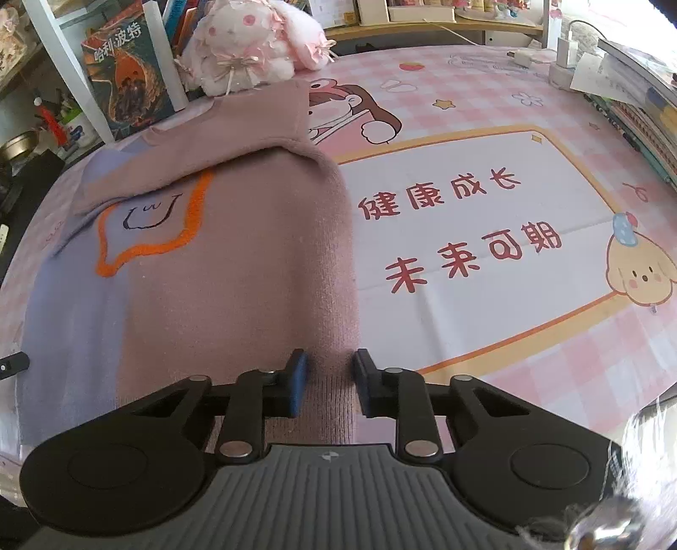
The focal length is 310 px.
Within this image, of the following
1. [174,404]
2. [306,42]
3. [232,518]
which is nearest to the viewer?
[232,518]

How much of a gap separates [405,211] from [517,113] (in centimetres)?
21.5

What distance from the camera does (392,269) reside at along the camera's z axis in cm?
19.6

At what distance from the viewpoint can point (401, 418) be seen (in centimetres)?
6.8

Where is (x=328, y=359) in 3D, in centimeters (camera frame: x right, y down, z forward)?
(0.0, 3.5, 13.8)

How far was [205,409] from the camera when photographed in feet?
0.259

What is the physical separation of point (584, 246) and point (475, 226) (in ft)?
0.294

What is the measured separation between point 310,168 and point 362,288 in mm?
120

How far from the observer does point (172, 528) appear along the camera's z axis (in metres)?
0.033

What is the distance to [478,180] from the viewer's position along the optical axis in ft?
0.733

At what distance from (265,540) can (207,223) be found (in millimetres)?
243

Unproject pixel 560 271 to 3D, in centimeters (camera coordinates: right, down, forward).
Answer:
(15.5, -0.7, 16.8)

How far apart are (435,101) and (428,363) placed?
0.961 feet

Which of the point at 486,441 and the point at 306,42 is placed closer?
the point at 486,441

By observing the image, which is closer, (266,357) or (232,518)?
(232,518)

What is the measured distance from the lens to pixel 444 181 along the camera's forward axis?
0.229 m

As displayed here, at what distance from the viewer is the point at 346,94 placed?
1.120ft

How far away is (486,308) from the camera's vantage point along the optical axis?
0.169 meters

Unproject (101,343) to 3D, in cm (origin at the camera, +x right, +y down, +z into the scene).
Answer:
(-17.7, 4.8, 19.9)

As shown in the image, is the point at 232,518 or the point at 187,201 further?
the point at 187,201

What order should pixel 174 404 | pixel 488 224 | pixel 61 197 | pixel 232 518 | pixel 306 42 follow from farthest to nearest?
pixel 61 197, pixel 306 42, pixel 488 224, pixel 174 404, pixel 232 518

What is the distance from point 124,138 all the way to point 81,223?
10.58 inches

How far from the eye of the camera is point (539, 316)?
0.158 m
